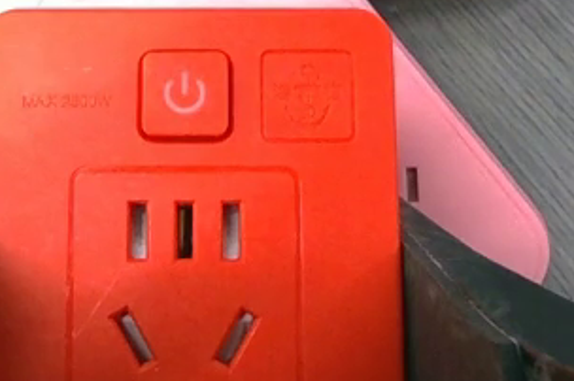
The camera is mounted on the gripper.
Operator: Determine which object is narrower in real life: the red adapter or the power button.
Robot: The power button.
Operator: right or left: to end up in the horizontal centre of the frame, which way does the red adapter move?
Robot: Right.
Operator: Moving the power button toward the red adapter: up or down, as seen in the picture?
Robot: Down.
Operator: Assuming the camera doesn't move, which way should the power button be pushed sideways so it sits in the horizontal centre of the image?
Robot: Right.
